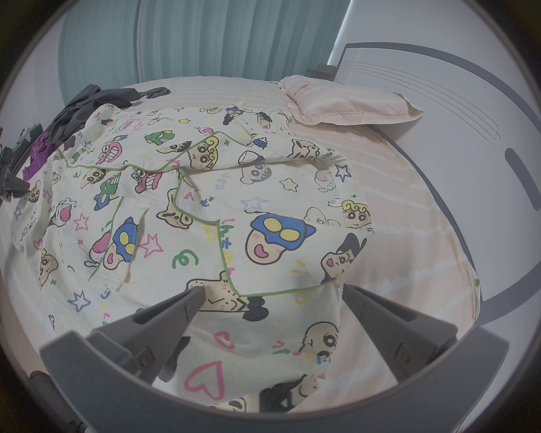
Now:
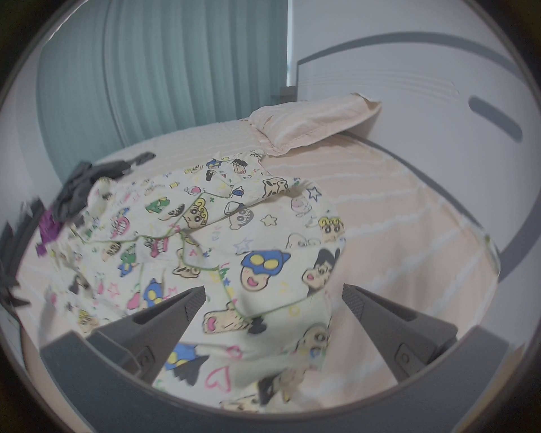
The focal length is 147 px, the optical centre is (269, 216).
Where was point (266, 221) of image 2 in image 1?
[286, 184]
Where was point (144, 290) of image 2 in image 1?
[115, 230]
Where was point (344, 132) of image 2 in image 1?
[375, 128]
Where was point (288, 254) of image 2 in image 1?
[313, 228]
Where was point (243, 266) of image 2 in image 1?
[253, 229]
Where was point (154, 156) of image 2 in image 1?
[168, 92]
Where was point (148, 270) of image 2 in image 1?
[126, 206]
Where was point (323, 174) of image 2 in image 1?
[350, 158]
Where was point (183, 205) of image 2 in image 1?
[189, 141]
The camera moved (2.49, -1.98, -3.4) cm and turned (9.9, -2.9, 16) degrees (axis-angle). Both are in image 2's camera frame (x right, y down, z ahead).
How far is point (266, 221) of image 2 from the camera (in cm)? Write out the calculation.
Same point in image 1: (286, 184)
Lens distortion: small
Without the rotation = (286, 184) rotated by (-9.9, 2.9, -16) degrees = (287, 205)
Shift in x = 287 - 266 = 21 px
Pixels from centre = 287 - 269 = 18 px
Depth = (focal length * move right - pixels from centre * move ahead) / shift = (147 * 2.49 - 18 * (-3.4)) / 21 = (366.03 - (-61.2)) / 21 = 427.23 / 21 = 20.3 cm
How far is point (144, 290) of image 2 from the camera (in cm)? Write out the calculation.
Same point in image 1: (115, 230)
Lens distortion: too large to triangulate
Depth ~ 13.2 cm
